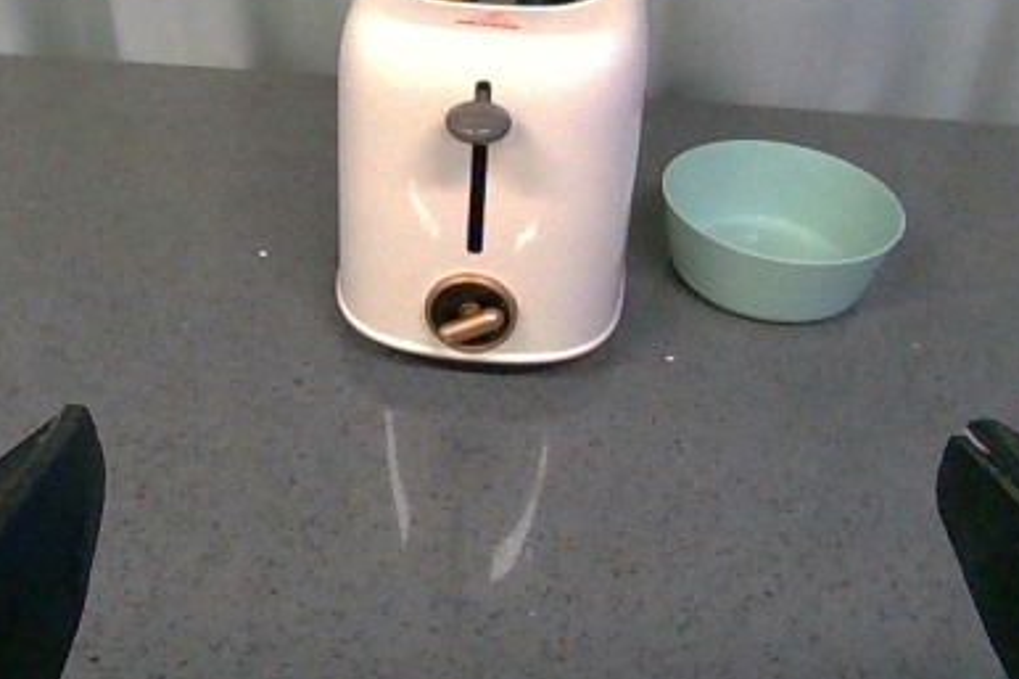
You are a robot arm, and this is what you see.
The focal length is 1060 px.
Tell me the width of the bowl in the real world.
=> 11.5 cm
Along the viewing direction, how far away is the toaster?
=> 38.9 cm
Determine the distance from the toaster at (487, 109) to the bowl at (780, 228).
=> 27.1 cm
